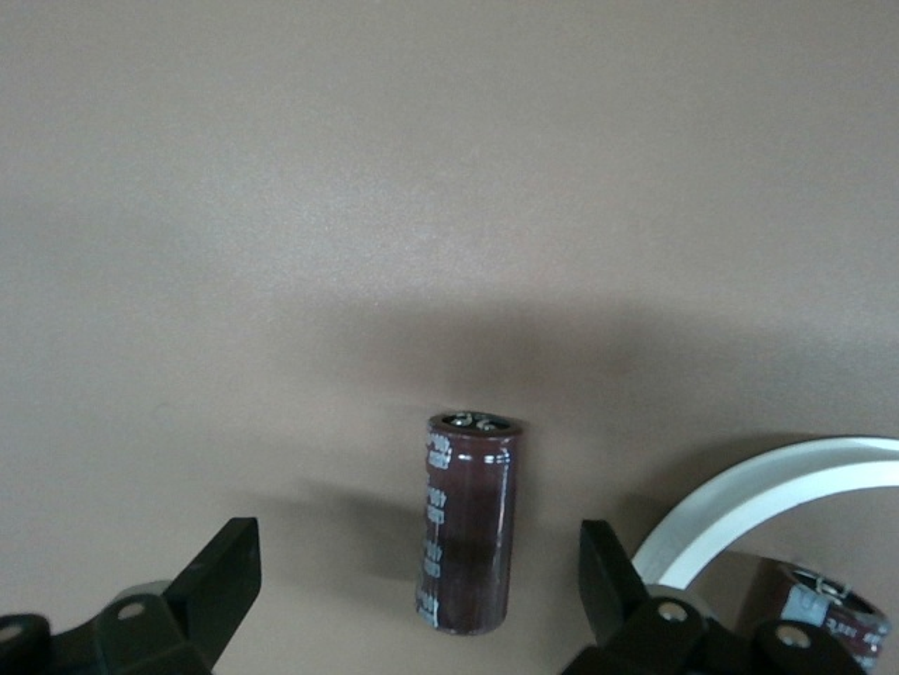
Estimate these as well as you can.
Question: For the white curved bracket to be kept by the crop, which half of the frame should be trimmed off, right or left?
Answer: left

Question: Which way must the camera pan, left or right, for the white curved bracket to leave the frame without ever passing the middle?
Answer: left

